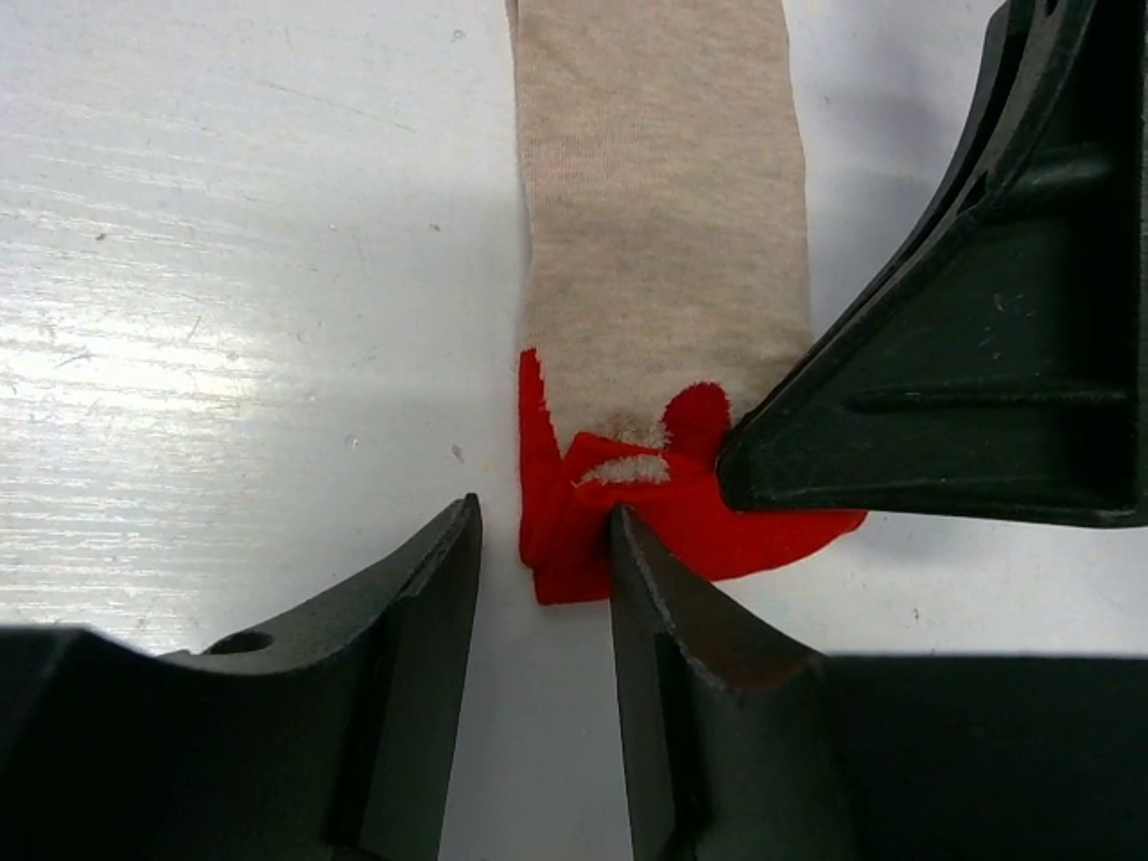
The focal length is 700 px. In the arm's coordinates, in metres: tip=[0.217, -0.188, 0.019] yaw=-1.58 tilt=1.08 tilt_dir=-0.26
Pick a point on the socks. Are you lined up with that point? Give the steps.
Socks: at (655, 198)
Spot straight below the gripper: (533, 518)
Gap right in the image ≈ 0.033 m
Gap up in the image ≈ 0.083 m
Image right, in the arm's axes = (cos(yaw), sin(yaw)) = (cos(-1.58), sin(-1.58)) = (-0.009, -1.000)
Image up, in the arm's axes = (-sin(yaw), cos(yaw)) = (1.000, -0.009)
Move = gap right × image right + gap up × image up = 0.033 × (-0.009, -1.000) + 0.083 × (1.000, -0.009) = (0.083, -0.034) m
Goal = tip + move = (0.217, -0.188) + (0.083, -0.034) = (0.300, -0.222) m
Length of the move = √(0.083² + (-0.034)²) = 0.090 m
Lined up (within 0.02 m)? 0.090 ≥ 0.02, so no
